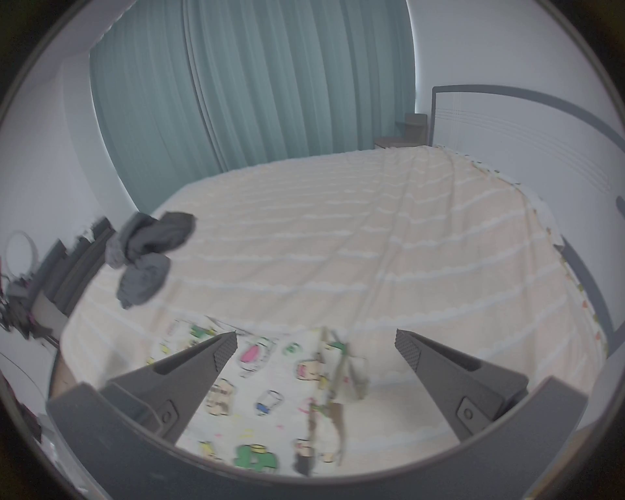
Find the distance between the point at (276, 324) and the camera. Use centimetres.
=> 25.1 cm
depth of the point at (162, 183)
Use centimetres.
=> 151.1 cm
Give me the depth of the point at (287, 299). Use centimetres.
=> 28.1 cm
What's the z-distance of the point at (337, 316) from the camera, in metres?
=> 0.247 m
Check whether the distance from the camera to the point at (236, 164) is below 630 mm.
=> no
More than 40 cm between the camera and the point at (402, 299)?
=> no
